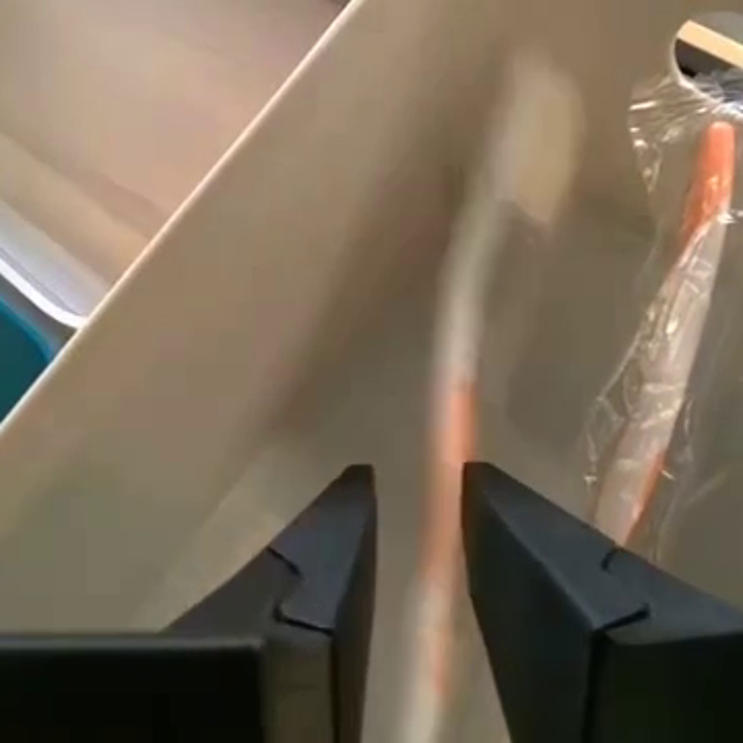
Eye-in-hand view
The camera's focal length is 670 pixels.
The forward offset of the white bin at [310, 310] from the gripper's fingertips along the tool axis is 4 cm.
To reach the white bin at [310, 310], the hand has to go left.
